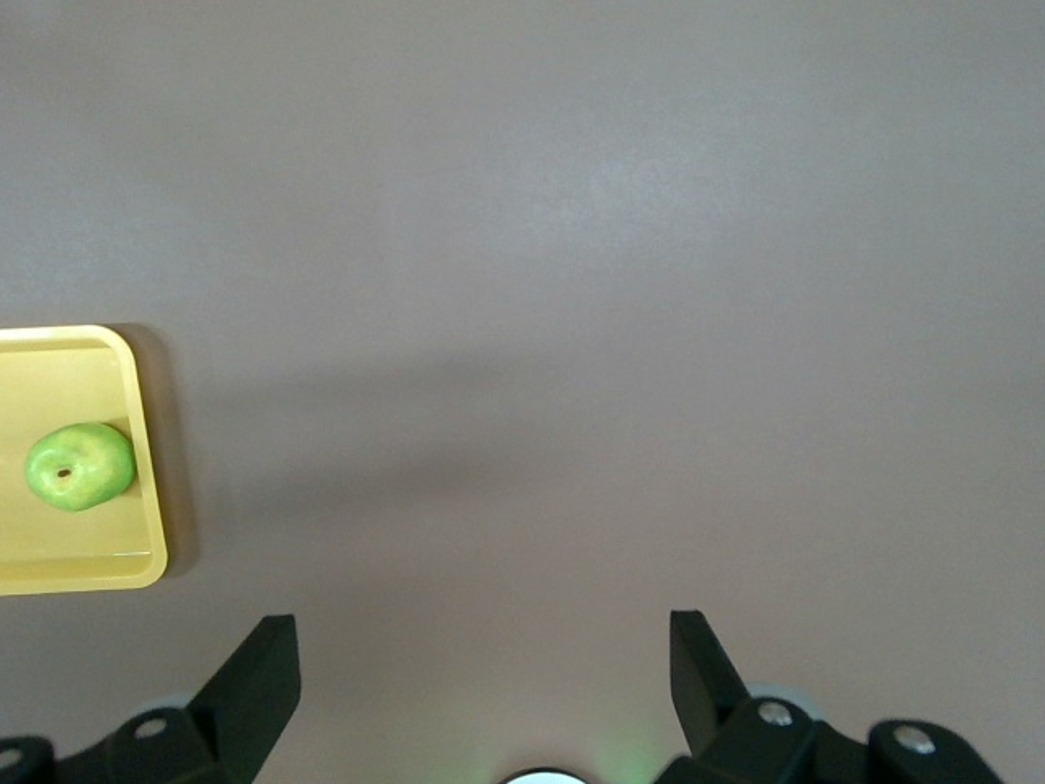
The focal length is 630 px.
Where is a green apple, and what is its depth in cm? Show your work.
Position in the image: (82, 464)
Edges: (64, 427), (96, 505)
Size in pixels = √((96 − 64)² + (505 − 427)²) = 84 px
Physical size ≈ 7.7 cm
Distance = focal length × physical size / size in pixels = 630 × 7.7 / 84 = 57.8 cm
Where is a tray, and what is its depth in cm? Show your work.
Position in the image: (62, 374)
Edges: (83, 325), (83, 590)
Size in pixels = 590 − 325 = 265 px
Physical size ≈ 26.6 cm
Distance = focal length × physical size / size in pixels = 630 × 26.6 / 265 = 63.2 cm
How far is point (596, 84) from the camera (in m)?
0.56
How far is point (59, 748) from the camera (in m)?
0.69
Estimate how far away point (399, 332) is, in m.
0.61
